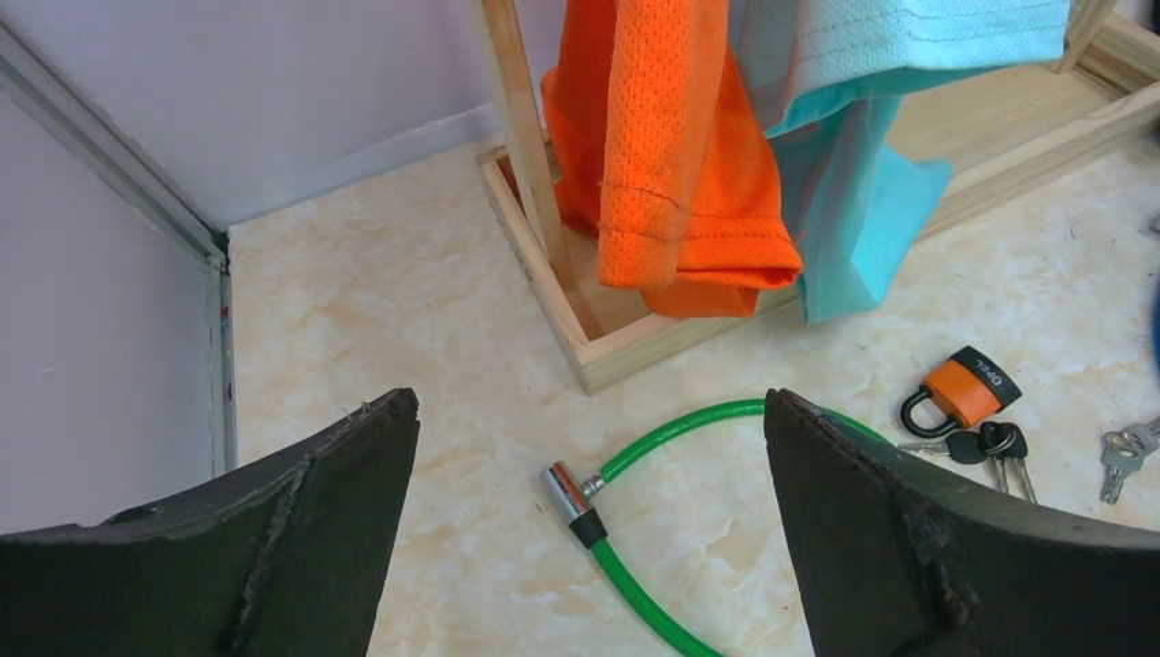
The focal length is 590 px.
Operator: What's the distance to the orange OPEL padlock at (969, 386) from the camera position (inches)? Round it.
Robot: 15 inches
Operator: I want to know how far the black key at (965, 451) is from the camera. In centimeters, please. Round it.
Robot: 39 centimeters
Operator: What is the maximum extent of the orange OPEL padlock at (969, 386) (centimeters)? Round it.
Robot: 7 centimeters
